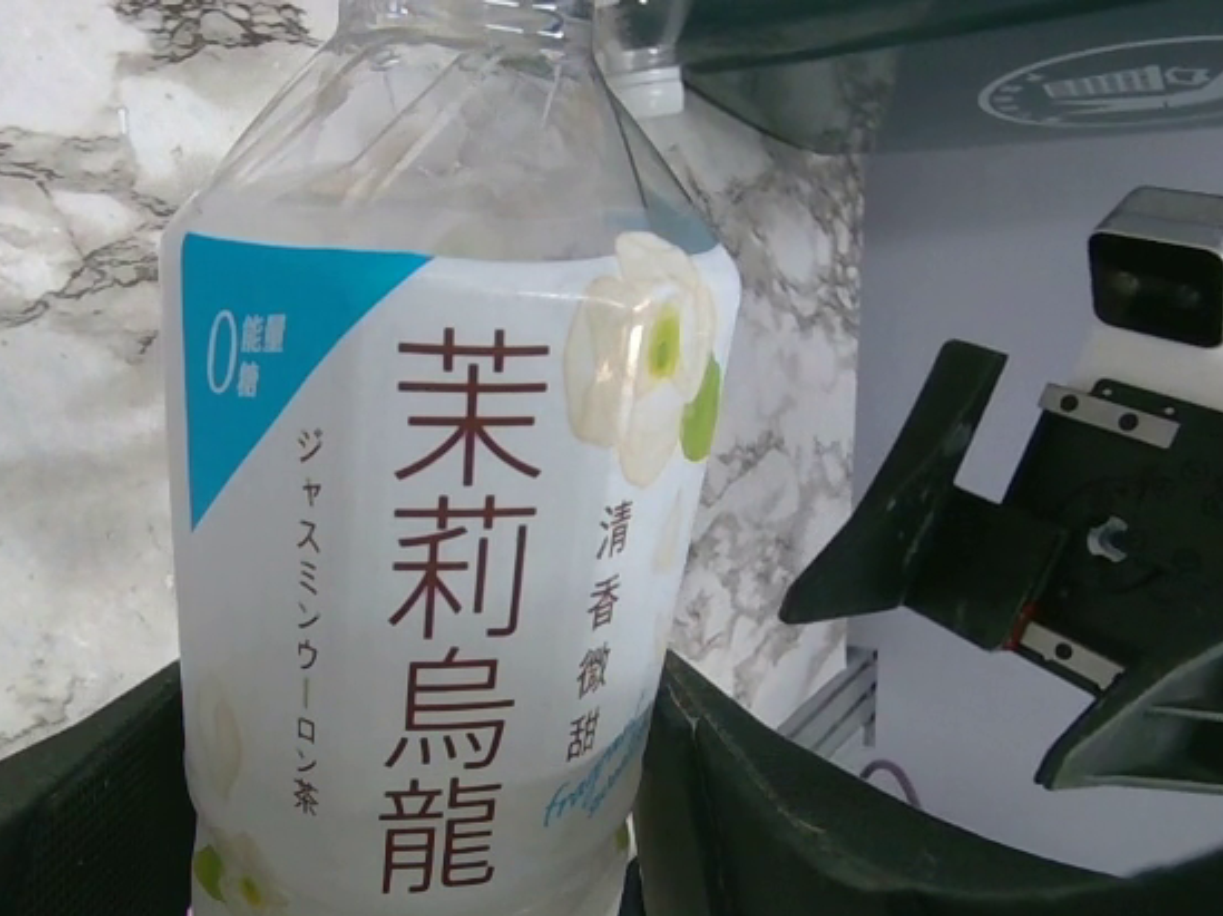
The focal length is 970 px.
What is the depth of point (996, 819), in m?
0.80
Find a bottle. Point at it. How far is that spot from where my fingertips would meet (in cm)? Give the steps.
Where the fingertips would meet: at (422, 667), depth: about 14.9 cm
Bottle: at (451, 277), depth: about 7.8 cm
Forward = object depth - fingertip depth = 7.8 - 14.9 = -7.1 cm
Right of the fingertips: about 0.6 cm
Down from the fingertips: about -4.0 cm
Straight-line distance = sqrt(forward^2 + right^2 + down^2) = sqrt((-7.1)^2 + 0.6^2 + (-4.0)^2) = 8.2 cm
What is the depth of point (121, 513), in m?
0.26
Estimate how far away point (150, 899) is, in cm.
10.8
